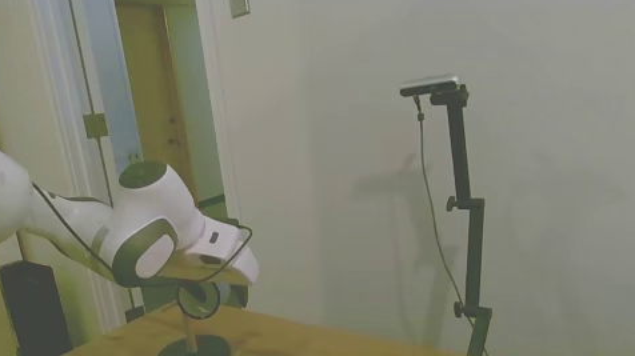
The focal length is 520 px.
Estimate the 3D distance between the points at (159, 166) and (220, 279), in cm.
23.7
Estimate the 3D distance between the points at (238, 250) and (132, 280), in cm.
18.1
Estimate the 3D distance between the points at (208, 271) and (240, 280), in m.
0.056
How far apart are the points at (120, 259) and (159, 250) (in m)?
0.055
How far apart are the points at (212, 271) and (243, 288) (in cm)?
8.3
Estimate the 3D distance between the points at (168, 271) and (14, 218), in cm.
38.5
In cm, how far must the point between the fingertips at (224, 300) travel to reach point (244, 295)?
6.0
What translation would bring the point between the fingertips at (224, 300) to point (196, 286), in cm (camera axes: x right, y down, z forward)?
-5.0, -2.9, -1.8
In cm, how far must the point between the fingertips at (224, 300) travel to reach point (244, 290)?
6.8
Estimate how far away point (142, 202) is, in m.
0.707
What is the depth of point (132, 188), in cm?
70.4
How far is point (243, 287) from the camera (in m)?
0.920
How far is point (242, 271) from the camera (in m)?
0.824
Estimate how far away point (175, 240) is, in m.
0.747
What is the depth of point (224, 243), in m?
0.805
